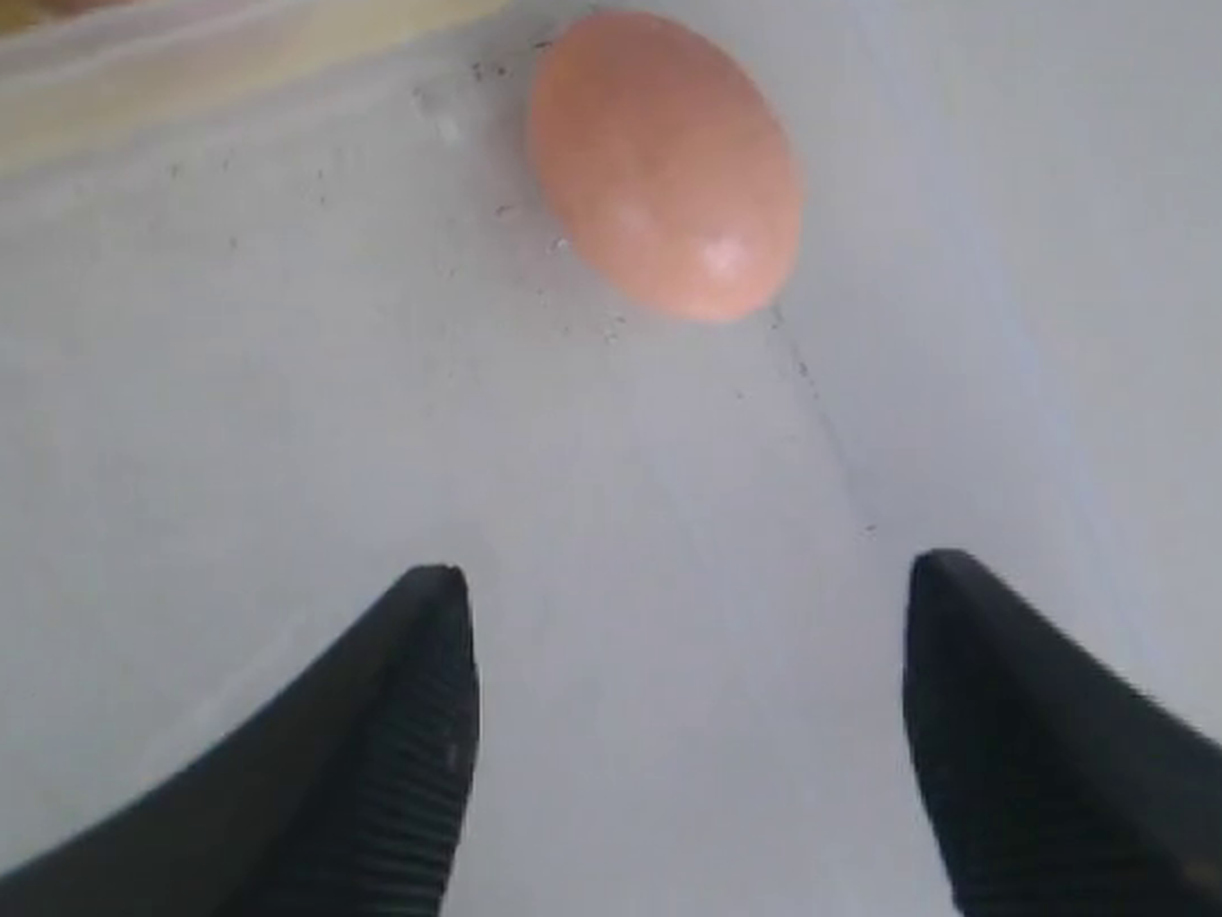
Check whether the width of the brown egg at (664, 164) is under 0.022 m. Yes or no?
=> No.
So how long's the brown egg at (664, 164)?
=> From one end to the other, the brown egg at (664, 164) is roughly 0.055 m.
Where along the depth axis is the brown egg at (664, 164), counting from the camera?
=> Measured from the camera, the brown egg at (664, 164) is 0.174 m away.
